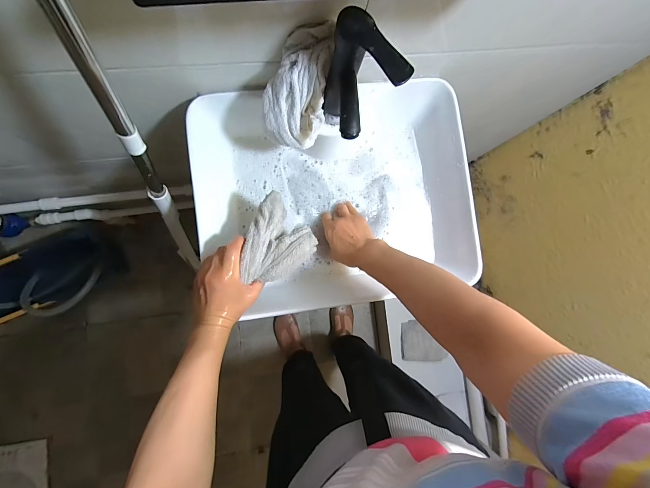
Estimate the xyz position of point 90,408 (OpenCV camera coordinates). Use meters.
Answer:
(-0.921, 0.645, 1.157)

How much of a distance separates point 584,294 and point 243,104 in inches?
34.84

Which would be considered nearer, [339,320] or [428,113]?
[428,113]

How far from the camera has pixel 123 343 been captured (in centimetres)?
120.6

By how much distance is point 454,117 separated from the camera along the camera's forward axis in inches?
20.39

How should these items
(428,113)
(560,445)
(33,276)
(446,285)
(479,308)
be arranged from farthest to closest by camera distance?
(33,276)
(428,113)
(446,285)
(479,308)
(560,445)

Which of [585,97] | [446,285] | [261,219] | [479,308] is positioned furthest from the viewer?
[585,97]

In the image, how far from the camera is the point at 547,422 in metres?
0.198

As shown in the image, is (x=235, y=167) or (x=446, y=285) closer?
(x=446, y=285)

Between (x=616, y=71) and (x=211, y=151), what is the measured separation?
830 mm

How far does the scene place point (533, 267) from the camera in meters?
0.862

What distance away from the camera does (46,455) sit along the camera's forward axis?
3.665 ft

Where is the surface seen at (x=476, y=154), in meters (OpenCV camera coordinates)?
(0.540, -0.319, 1.049)

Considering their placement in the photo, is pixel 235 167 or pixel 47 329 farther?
pixel 47 329

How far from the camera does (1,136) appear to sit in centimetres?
62.5

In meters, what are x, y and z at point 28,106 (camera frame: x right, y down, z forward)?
(-0.467, -0.217, 0.464)

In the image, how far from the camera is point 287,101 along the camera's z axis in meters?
0.413

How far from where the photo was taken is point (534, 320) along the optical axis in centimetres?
86.8

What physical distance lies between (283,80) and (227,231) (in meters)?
0.258

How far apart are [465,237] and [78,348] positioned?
1424 mm

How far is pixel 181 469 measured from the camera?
28.5 centimetres

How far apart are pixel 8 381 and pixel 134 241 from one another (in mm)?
757

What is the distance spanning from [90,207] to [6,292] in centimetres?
44.8
